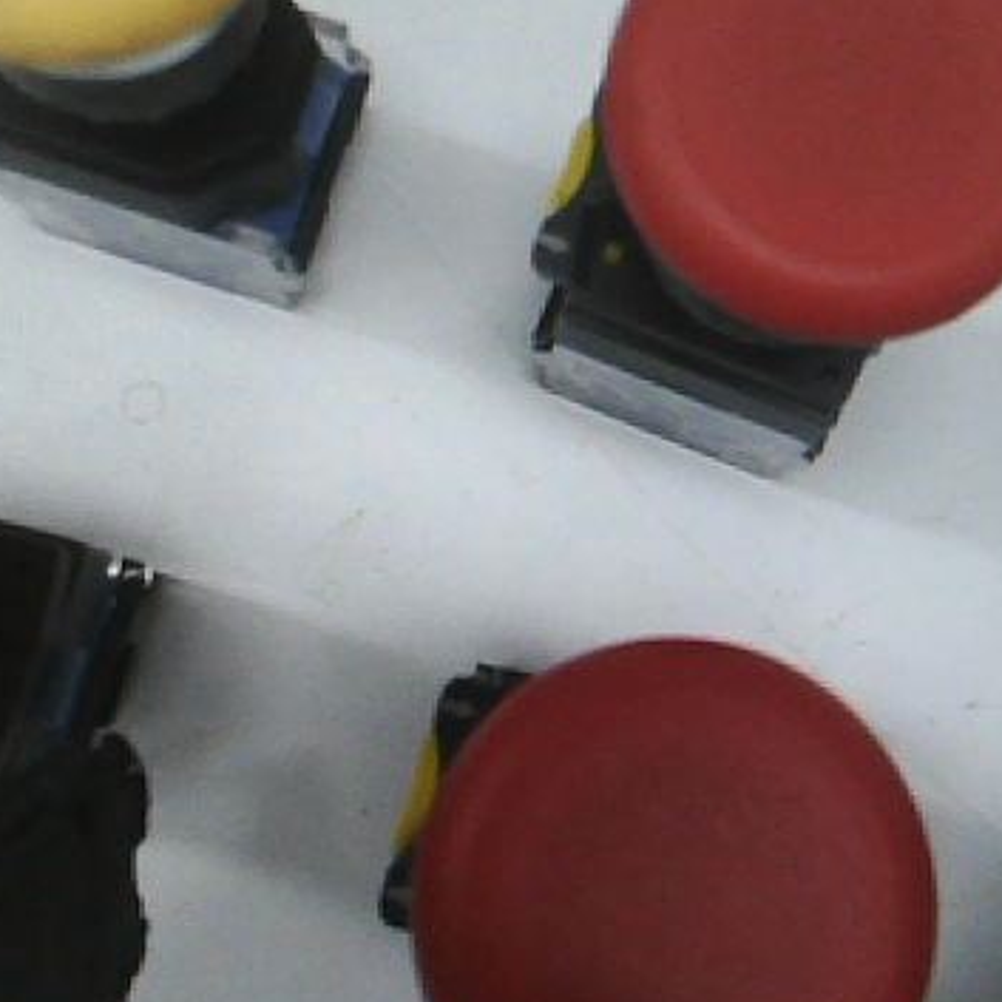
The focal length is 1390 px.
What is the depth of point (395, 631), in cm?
17.5
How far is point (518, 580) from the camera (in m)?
0.178
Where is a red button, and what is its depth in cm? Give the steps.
Pixel: (676, 895)
Edges: (415, 914), (935, 914)
Size in pixels = 935 - 415 = 520 px
Real size ≈ 3.8 cm
Distance = focal length · real size / size in pixels = 1390 · 3.8 / 520 = 10.2 cm
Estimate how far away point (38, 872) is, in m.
0.091
